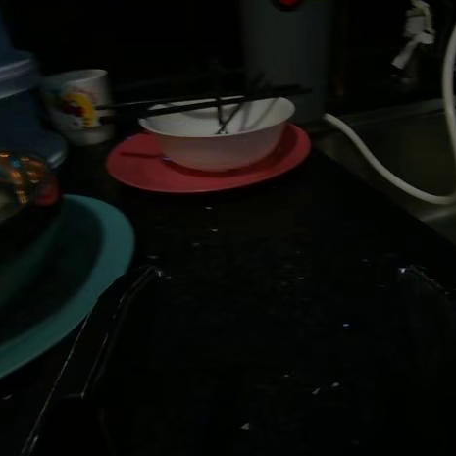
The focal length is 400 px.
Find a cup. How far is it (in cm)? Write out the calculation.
Position in the image: (74, 93)
Endpoints: (49, 113), (109, 103)
Span in pixels = sqrt((109 - 49)**2 + (113 - 103)**2) = 61 px
True span ~ 7.4 cm
Depth = focal length * true span / span in pixels = 400 * 7.4 / 61 = 48.5 cm
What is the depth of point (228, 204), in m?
0.364
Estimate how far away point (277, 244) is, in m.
0.306
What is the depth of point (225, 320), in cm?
24.1
